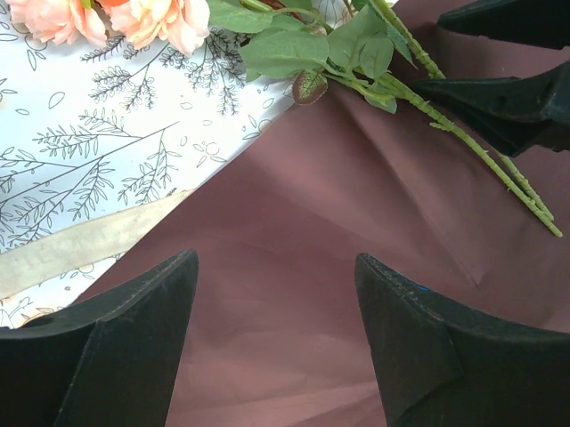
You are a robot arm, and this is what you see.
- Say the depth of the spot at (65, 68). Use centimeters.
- I'd estimate 18.6 cm.
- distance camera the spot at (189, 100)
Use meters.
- I'd estimate 0.206 m.
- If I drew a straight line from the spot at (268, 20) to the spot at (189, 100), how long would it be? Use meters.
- Estimated: 0.066 m.
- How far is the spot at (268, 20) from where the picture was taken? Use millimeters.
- I'd estimate 170 mm.
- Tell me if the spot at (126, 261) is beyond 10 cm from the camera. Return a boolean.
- True
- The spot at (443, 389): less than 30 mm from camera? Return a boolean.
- False
